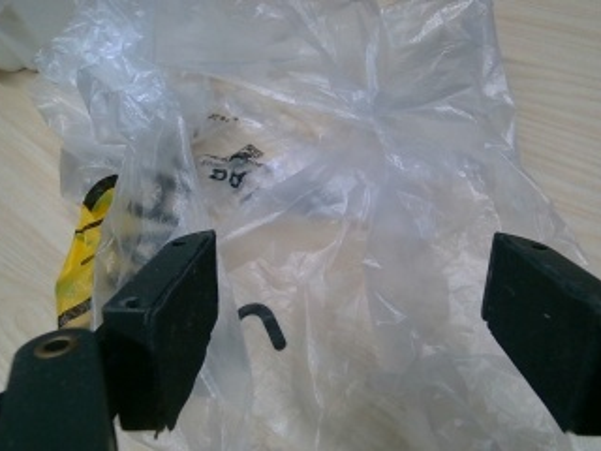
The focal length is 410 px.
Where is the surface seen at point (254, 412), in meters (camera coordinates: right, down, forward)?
(-0.019, 0.076, 0.166)

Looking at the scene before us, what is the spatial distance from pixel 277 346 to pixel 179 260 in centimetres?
10.6

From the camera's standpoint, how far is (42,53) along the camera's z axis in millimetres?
236

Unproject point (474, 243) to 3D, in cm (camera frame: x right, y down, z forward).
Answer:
(8.1, 0.8, 18.7)

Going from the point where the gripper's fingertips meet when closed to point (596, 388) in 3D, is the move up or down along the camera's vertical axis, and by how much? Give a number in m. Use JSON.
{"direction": "down", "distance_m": 0.020}

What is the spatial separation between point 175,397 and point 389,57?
19.4 cm

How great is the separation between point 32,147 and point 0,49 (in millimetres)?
93

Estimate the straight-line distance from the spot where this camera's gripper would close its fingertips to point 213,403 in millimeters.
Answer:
76

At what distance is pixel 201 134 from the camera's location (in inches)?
10.00

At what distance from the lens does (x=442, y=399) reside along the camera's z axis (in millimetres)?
156

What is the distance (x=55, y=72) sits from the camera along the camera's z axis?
0.742 feet

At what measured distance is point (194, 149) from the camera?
0.25 m

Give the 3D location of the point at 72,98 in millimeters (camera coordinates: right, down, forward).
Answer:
(-125, -69, 226)

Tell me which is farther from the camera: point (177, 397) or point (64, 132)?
point (64, 132)

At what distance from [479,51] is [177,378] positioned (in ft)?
0.62

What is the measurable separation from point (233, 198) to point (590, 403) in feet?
0.62

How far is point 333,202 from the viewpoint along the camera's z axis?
21.3 cm

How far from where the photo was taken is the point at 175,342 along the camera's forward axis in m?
0.07

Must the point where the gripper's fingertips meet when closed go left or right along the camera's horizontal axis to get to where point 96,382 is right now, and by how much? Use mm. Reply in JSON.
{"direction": "left", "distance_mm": 39}

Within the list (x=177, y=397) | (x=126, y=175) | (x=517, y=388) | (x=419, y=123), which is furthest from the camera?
(x=419, y=123)

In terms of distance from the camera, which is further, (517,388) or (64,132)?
(64,132)

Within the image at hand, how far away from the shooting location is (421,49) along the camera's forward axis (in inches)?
8.10

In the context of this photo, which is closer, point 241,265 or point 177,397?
point 177,397

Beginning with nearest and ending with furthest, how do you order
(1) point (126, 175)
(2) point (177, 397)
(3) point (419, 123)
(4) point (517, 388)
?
(2) point (177, 397)
(4) point (517, 388)
(1) point (126, 175)
(3) point (419, 123)

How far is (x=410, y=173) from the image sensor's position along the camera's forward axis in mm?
208

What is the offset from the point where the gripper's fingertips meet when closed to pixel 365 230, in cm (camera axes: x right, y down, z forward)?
(2.0, -0.4, 8.9)

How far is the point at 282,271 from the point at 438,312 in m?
0.07
